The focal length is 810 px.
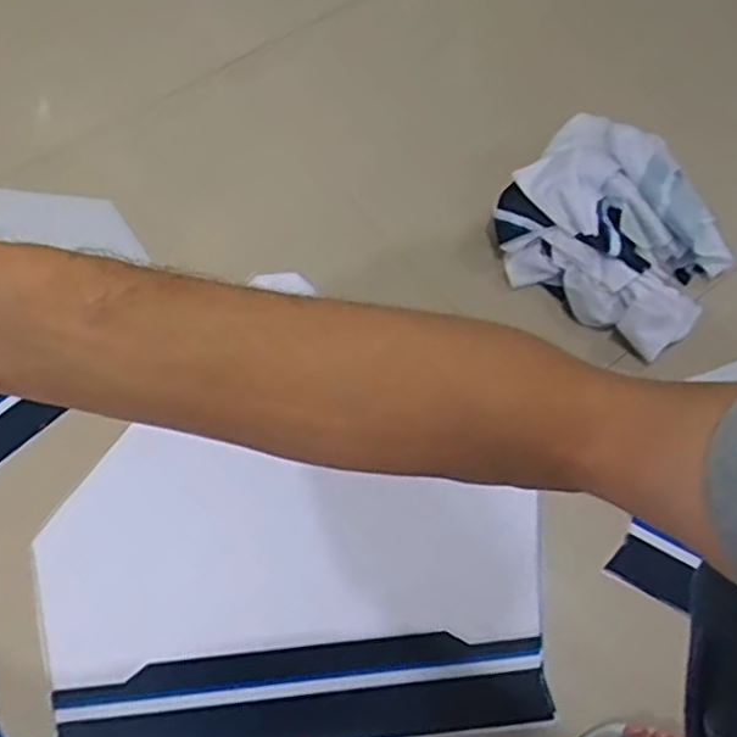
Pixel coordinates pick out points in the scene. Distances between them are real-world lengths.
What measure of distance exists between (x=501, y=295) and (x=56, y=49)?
2.530 ft

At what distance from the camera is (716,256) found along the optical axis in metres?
0.898

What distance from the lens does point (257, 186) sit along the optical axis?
123.5 centimetres

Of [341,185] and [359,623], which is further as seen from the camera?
[341,185]

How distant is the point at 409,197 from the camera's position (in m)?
1.099

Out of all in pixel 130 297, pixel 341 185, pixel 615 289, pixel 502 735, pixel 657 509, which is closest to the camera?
pixel 130 297

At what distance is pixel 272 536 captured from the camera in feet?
2.359

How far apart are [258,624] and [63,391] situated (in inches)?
18.18

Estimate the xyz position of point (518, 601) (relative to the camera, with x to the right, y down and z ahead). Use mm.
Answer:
(136, 211, 728)

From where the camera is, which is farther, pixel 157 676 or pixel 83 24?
pixel 83 24

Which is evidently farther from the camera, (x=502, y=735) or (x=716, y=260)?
(x=716, y=260)

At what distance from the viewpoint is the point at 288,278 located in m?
0.868

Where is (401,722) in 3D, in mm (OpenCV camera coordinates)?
(28, 305, 693)

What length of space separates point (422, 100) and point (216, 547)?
0.750m

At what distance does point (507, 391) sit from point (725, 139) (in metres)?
0.807

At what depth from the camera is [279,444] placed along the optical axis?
34.1 centimetres

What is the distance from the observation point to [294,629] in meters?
0.720

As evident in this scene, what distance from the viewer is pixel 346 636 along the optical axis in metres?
0.724

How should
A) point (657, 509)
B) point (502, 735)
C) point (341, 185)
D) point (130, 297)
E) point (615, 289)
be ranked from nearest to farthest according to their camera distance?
point (130, 297) → point (657, 509) → point (502, 735) → point (615, 289) → point (341, 185)

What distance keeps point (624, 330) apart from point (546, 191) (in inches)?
6.92

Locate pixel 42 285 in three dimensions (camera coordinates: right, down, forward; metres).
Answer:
(-0.116, -0.030, 0.290)

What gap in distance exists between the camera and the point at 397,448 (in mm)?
354

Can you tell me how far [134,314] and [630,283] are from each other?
2.203 feet
